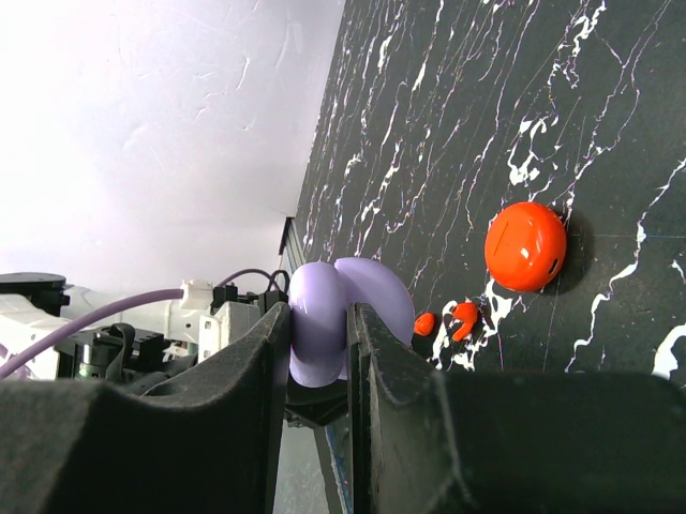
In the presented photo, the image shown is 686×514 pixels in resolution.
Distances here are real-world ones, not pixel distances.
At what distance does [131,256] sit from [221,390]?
2.942ft

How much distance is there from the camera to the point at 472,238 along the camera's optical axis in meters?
0.296

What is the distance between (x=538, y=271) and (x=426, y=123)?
0.212 meters

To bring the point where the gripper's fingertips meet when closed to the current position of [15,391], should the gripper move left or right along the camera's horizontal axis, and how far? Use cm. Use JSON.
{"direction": "left", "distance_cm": 1.8}

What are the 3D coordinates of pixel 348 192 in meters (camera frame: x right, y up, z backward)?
(0.007, 0.091, -0.560)

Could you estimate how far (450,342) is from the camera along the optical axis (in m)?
0.305

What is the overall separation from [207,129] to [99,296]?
365 millimetres

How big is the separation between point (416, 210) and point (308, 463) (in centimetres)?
41.3

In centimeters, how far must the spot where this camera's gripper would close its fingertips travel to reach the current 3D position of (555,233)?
13.2

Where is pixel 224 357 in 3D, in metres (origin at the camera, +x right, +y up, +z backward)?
(-0.026, -0.021, -0.092)

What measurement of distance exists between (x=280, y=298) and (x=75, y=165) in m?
0.642

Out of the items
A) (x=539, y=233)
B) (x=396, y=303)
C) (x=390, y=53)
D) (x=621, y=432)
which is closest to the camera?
(x=621, y=432)

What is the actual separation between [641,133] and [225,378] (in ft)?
0.673

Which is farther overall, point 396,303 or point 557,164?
point 557,164

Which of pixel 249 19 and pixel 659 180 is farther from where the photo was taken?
pixel 249 19

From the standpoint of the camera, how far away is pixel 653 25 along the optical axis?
187 mm

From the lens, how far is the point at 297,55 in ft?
2.406

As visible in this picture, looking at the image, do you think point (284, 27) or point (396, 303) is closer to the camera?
point (396, 303)

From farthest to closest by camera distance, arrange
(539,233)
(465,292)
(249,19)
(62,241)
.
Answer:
1. (62,241)
2. (249,19)
3. (465,292)
4. (539,233)

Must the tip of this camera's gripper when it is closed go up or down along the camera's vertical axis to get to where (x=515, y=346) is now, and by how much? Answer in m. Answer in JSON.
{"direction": "down", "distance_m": 0.033}

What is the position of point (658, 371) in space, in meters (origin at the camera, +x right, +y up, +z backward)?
(0.127, -0.044, -0.168)

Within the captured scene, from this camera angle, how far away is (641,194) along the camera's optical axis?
183mm

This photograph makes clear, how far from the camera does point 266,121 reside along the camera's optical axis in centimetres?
78.3

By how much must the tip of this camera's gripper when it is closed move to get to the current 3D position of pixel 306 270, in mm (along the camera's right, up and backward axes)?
(-5, 13, 0)

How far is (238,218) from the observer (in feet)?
2.880

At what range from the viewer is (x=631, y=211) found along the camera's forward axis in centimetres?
18.7

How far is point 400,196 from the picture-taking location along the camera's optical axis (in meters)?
0.412
